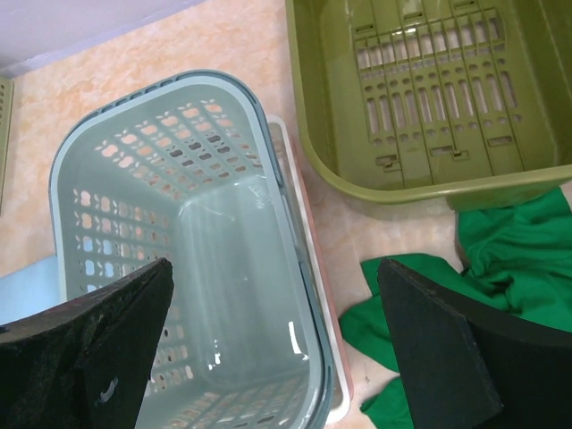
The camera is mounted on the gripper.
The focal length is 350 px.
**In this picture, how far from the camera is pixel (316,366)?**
Around 20.9 centimeters.

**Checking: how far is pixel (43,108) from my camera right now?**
Roughly 61.8 centimeters from the viewpoint.

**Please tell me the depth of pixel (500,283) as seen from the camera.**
36.1 centimeters or so.

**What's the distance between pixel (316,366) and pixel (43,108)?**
roughly 67.2 centimeters

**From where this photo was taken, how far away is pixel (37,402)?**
Estimated at 6.6 centimeters.

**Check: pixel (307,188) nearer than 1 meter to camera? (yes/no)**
Yes.

